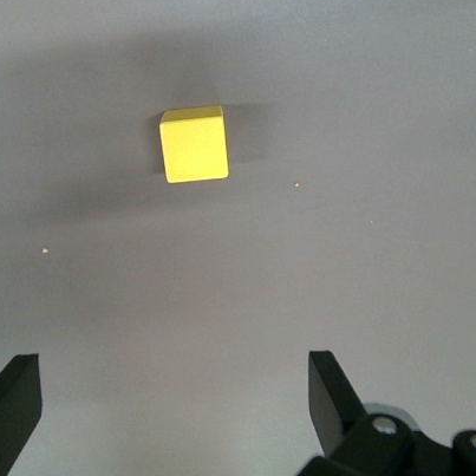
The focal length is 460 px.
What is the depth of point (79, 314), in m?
0.47
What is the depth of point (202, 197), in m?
0.42
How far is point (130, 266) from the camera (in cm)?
45.0
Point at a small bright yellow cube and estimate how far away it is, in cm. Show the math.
Position in the image: (194, 144)
Opposite edges: (161, 147), (226, 141)
Size in pixels = sqrt((226 - 161)**2 + (147 - 141)**2) = 65 px
Physical size ~ 5.0 cm
Depth = focal length * physical size / size in pixels = 460 * 5.0 / 65 = 35.4 cm
